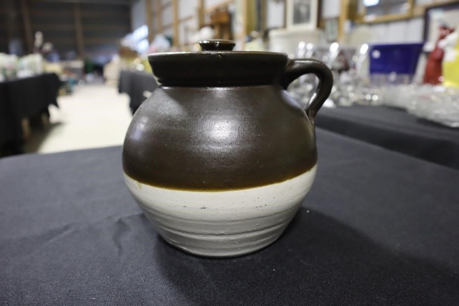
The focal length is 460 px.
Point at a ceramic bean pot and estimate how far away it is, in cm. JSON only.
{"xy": [223, 147], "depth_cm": 40.4}
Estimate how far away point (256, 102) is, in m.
0.421
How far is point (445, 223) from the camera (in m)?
0.490
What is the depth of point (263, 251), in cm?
45.3
